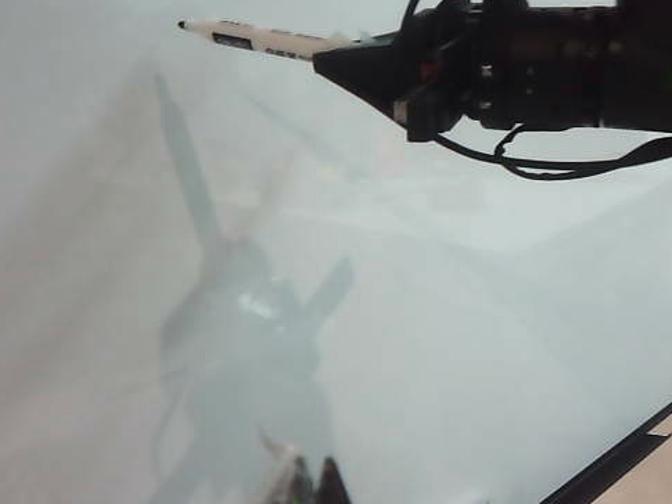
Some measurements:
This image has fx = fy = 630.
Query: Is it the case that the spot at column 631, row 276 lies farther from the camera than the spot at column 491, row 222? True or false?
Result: true
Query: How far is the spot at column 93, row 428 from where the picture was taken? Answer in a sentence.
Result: From where the picture was taken, the spot at column 93, row 428 is about 44 cm away.
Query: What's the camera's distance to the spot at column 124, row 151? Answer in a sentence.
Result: The spot at column 124, row 151 is at a depth of 42 cm.
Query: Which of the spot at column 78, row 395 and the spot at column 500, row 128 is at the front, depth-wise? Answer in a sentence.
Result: Of the two, the spot at column 78, row 395 and the spot at column 500, row 128, the one nearest the camera is the spot at column 500, row 128.
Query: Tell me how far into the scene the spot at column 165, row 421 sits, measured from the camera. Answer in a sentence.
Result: The distance between the lens and the spot at column 165, row 421 is 46 cm.
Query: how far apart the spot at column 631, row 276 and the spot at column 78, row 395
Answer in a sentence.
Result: As the crow flies, the spot at column 631, row 276 to the spot at column 78, row 395 is 63 cm.
